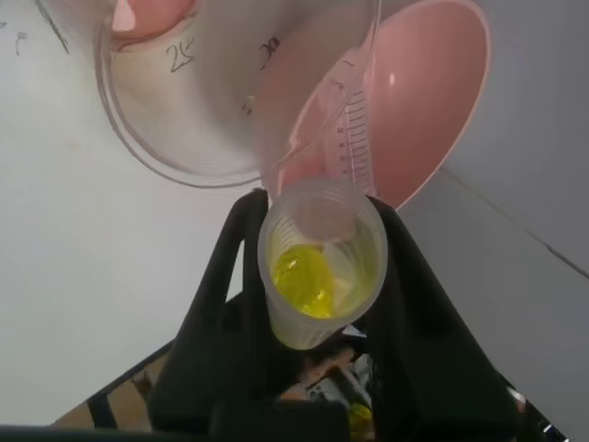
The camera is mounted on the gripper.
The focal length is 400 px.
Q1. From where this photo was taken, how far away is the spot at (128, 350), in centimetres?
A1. 33.5 centimetres

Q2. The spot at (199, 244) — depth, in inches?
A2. 11.8 inches

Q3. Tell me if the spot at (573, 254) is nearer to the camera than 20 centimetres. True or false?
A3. False

